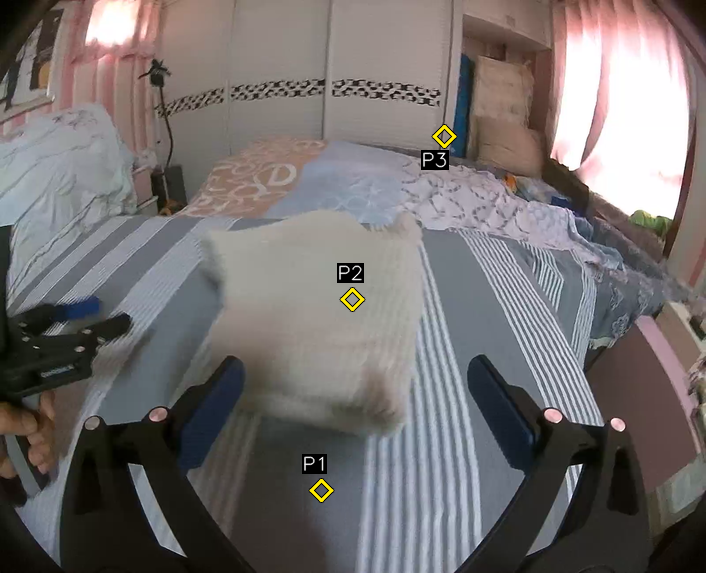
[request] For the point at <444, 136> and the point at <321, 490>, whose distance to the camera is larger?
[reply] the point at <444, 136>
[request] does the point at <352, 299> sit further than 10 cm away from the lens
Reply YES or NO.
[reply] YES
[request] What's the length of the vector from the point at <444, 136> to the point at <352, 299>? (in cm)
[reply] 230.6 cm
